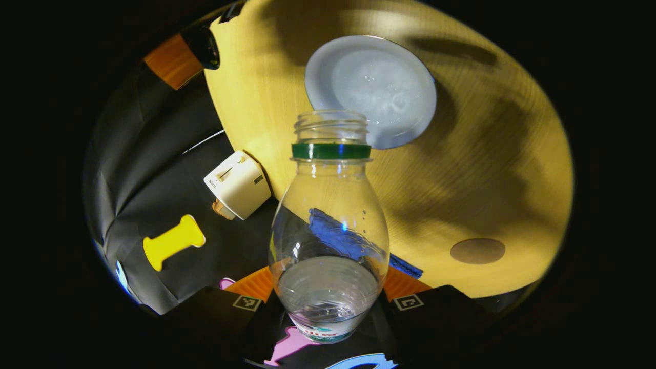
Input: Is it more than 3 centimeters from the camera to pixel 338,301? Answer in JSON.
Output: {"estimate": true}
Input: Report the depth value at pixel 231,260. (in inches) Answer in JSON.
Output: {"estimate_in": 15.0}
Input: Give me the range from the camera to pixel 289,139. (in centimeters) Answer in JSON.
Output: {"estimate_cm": 25.5}
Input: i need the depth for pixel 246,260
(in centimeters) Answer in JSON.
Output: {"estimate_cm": 39.5}
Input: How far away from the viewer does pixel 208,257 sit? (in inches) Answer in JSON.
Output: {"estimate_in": 14.2}
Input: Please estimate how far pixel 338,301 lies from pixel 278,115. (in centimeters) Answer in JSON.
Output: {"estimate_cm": 26.1}
